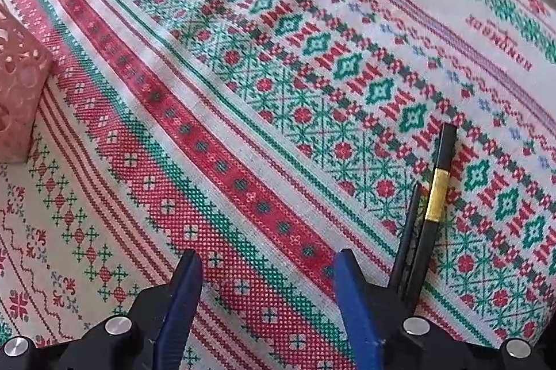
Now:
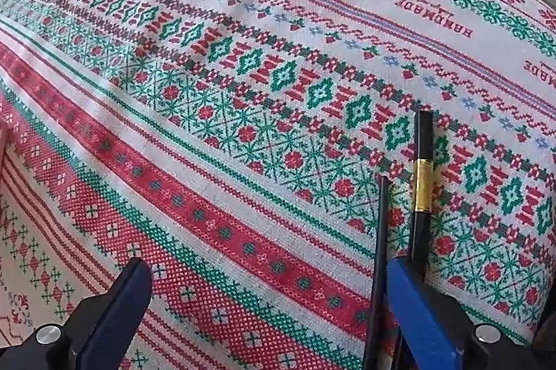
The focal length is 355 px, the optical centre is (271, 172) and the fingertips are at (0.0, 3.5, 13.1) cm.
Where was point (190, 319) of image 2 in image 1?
[212, 284]
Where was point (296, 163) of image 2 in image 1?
[345, 154]
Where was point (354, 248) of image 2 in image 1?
[382, 248]
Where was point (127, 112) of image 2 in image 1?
[183, 68]
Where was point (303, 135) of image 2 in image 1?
[357, 128]
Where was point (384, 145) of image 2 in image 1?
[430, 156]
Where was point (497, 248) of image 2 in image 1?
[510, 278]
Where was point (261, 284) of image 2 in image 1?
[289, 264]
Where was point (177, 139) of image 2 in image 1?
[231, 106]
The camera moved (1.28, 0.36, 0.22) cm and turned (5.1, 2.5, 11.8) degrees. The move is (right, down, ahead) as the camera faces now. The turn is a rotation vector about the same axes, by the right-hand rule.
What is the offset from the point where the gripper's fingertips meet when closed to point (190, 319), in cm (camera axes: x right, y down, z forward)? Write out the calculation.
Match in image 1: (212, 284)
Lens distortion: too large to triangulate
Depth by eye ≈ 12.2 cm
Right of the camera ≈ -3.0 cm
Down from the camera ≈ 5.5 cm
From the fingertips = (right, down, depth) - fingertips = (-3.0, 5.5, 12.2) - (0.0, 3.5, 13.1) = (-3.0, 2.0, -0.9) cm
Would the fingertips close on that exact spot? maybe
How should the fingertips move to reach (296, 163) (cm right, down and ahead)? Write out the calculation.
Match in image 1: (345, 154)
Lens distortion: small
With the camera's turn undone = (345, 154) rotated by (-5.1, -2.5, -11.8) degrees = (327, 172)
Parallax in x = 327 - 296 = 31 px
Pixels from centre = 327 - 271 = 56 px
Depth = (focal length × move right - pixels from centre × move ahead) / parallax = (355 × 1.28 - 56 × 0.22) / 31 = (454.4 - 12.32) / 31 = 442.08 / 31 = 14.3 cm
Right of the camera = (x - centre x) × depth / focal length = (296 - 271) × 14.3 / 355 = 1.0 cm
Down from the camera = (y - centre y) × depth / focal length = (163 - 172) × 14.3 / 355 = -0.4 cm
From the fingertips = (right, down, depth) - fingertips = (1.0, -0.4, 14.3) - (0.0, 3.5, 13.1) = (1.0, -3.9, 1.2) cm
Would the fingertips close on that exact spot? no
